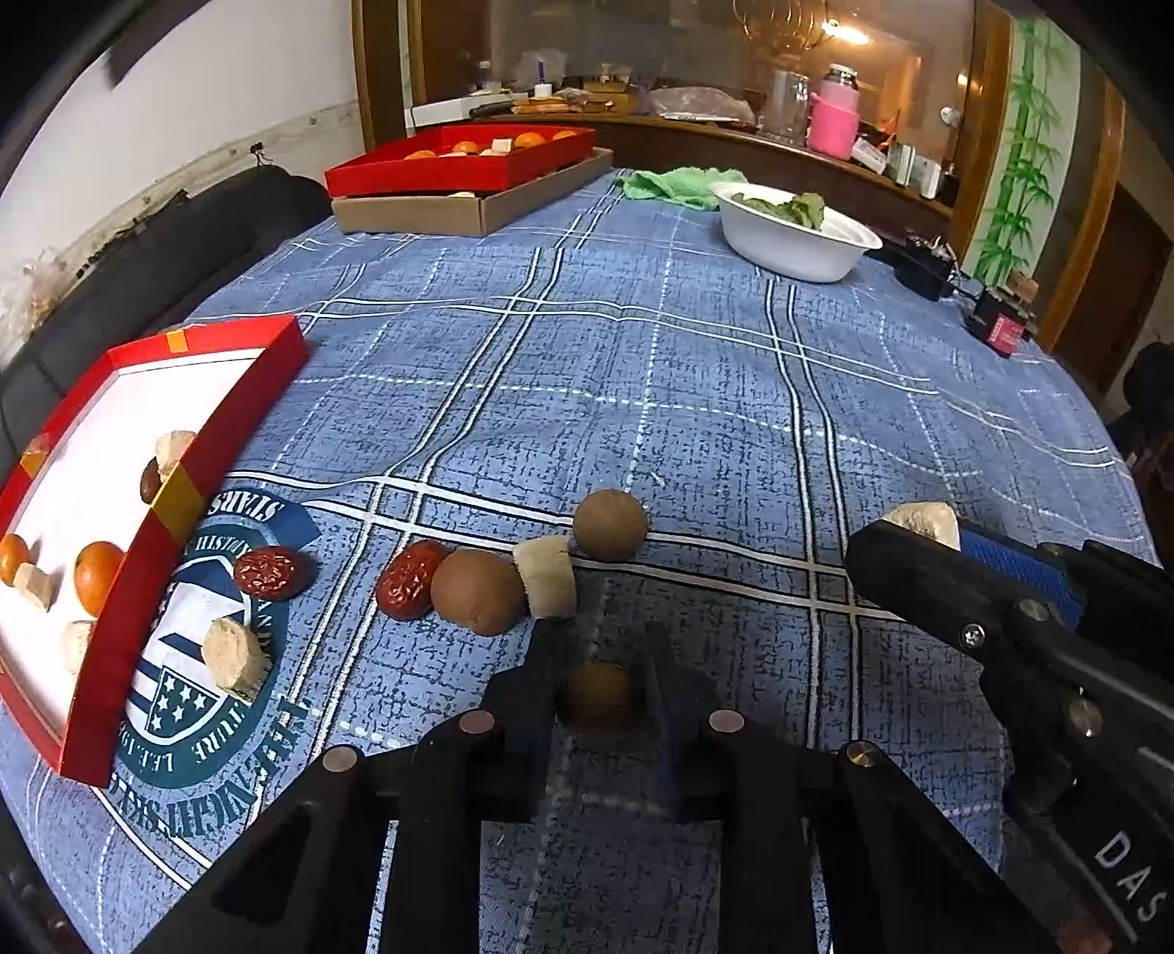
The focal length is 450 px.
Give me the width of the round brown fruit located at (478, 591), please.
A. 5.2 cm
B. 2.7 cm
B
The red date located at (405, 581) and the red tray located at (376, 173): which one is nearer to the camera?
A. the red tray
B. the red date
B
